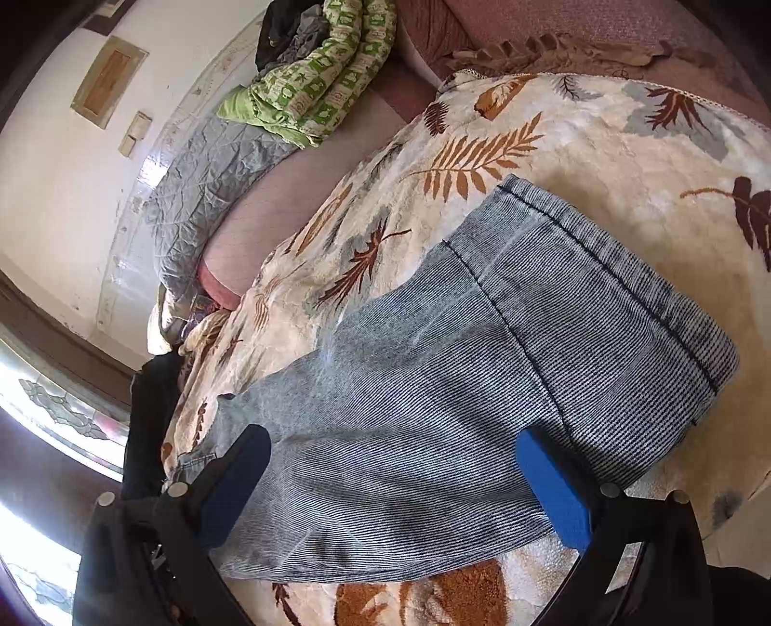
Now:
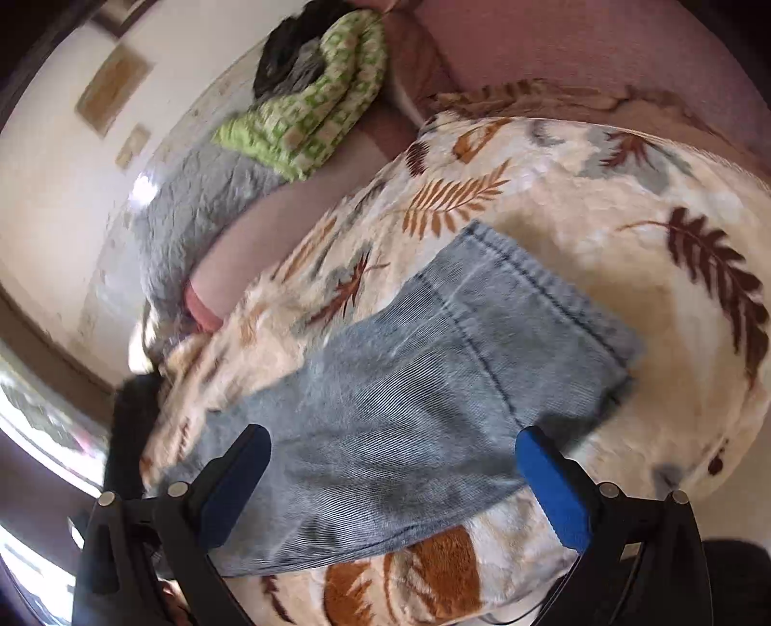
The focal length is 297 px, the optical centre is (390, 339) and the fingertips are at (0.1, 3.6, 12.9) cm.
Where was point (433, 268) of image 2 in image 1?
[463, 234]
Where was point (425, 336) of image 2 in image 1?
[454, 320]
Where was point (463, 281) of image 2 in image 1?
[501, 251]
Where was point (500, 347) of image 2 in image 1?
[552, 341]
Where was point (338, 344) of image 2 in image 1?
[353, 325]
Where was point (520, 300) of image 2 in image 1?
[577, 278]
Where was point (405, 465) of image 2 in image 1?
[429, 483]
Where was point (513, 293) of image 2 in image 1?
[566, 268]
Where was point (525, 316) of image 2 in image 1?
[585, 300]
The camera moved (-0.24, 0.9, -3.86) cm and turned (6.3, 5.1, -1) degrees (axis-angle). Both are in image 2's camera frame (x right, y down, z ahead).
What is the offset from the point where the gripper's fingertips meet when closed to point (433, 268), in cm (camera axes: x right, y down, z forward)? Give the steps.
Match in image 1: (463, 234)
Lens distortion: small
Corrected for the turn = (463, 234) rotated by (-6.3, -5.1, 1) degrees = (435, 272)
Disparity in y = 272 - 268 = 4 px, too small to triangulate
Estimated depth ≈ 21.4 cm
Right of the camera = (x - centre x) · depth / focal length = (433 - 390) · 21.4 / 297 = 3.1 cm
Down from the camera = (y - centre y) · depth / focal length = (268 - 339) · 21.4 / 297 = -5.1 cm
From the fingertips = (right, down, depth) - fingertips = (3.1, -5.1, 21.4) - (0.1, 3.6, 12.9) = (3.0, -8.7, 8.5) cm
Between the fingers? no
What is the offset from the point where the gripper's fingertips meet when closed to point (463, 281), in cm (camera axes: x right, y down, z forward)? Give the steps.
Match in image 1: (501, 251)
Lens distortion: small
Corrected for the turn = (501, 251) rotated by (-6.3, -5.1, 1) degrees = (471, 289)
Disparity in x = 471 - 463 = 8 px, too small to triangulate
Estimated depth ≈ 19.1 cm
Right of the camera ≈ 4.9 cm
Down from the camera ≈ -3.8 cm
From the fingertips = (right, down, depth) - fingertips = (4.9, -3.8, 19.1) - (0.1, 3.6, 12.9) = (4.8, -7.4, 6.2) cm
Between the fingers? no
